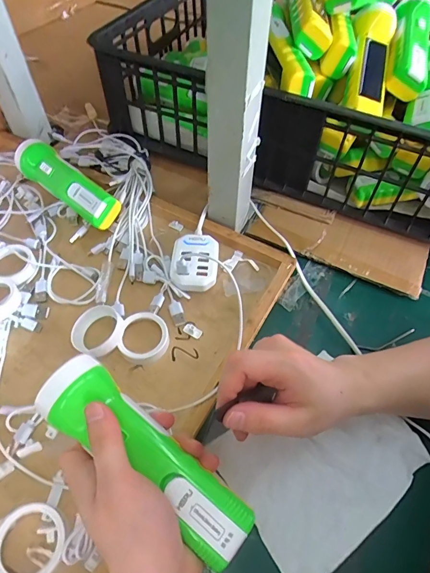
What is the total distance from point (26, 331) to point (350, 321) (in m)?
0.355

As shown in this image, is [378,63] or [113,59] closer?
[378,63]

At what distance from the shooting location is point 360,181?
0.479 meters

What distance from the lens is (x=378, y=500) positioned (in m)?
0.322

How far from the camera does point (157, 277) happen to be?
427mm

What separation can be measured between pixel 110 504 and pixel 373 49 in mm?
522

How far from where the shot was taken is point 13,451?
1.072 feet

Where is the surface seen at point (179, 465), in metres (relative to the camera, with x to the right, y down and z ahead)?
(-0.024, 0.121, 0.254)

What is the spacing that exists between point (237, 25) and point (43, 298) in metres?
0.328

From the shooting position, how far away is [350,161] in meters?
0.464

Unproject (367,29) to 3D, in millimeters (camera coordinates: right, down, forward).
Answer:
(180, -303, 443)

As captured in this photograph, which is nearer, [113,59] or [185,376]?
[185,376]

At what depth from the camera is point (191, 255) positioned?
1.397 ft

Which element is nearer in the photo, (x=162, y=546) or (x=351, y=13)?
(x=162, y=546)

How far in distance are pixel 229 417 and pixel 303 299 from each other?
0.722 feet

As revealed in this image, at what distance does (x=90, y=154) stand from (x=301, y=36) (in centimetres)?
31.5

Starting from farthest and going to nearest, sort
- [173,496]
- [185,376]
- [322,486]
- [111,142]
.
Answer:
1. [111,142]
2. [185,376]
3. [322,486]
4. [173,496]

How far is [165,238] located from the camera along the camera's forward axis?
479mm

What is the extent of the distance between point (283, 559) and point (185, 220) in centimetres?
36.2

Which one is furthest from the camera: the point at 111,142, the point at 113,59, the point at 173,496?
the point at 111,142

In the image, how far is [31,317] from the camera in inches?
15.93

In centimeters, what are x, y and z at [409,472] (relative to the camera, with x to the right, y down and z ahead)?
(17.3, 16.6, 33.5)

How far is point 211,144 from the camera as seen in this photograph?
0.394 m
